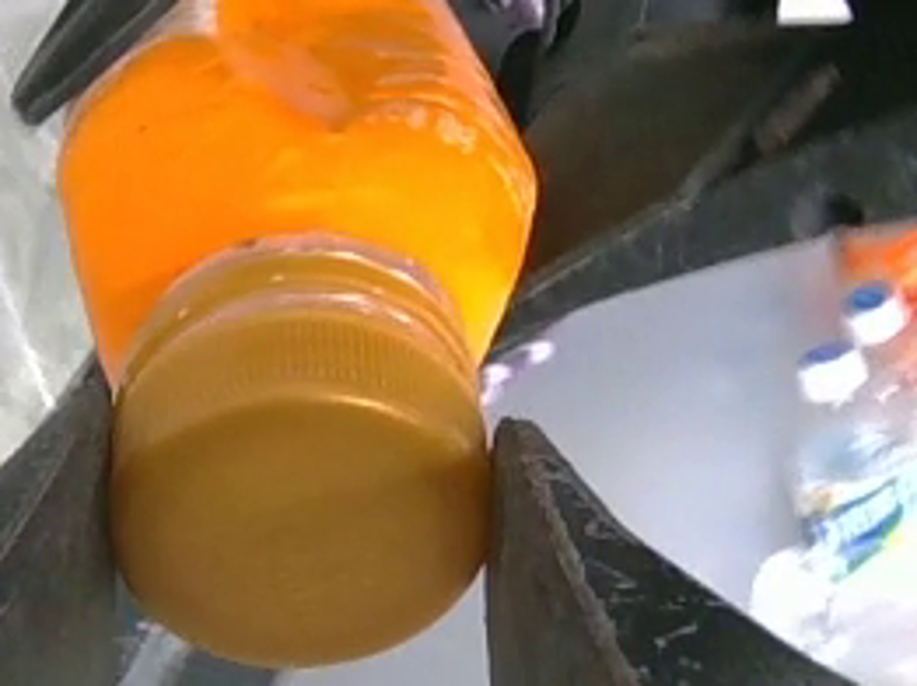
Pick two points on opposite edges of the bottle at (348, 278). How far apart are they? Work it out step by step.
Real span ≈ 5.3 cm
Opposite edges: (89, 316), (522, 253)
Span in the image = sqrt((522 - 89)^2 + (316 - 253)^2) = 438 px
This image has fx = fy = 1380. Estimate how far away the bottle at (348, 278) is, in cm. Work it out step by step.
Depth = focal length * real span / span in the image = 1380 * 5.3 / 438 = 16.7 cm
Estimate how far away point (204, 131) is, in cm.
15.9
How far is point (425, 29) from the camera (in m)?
0.187
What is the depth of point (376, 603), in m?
0.141
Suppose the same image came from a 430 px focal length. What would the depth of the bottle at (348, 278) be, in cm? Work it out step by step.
Depth = focal length * real span / span in the image = 430 * 5.3 / 438 = 5.2 cm
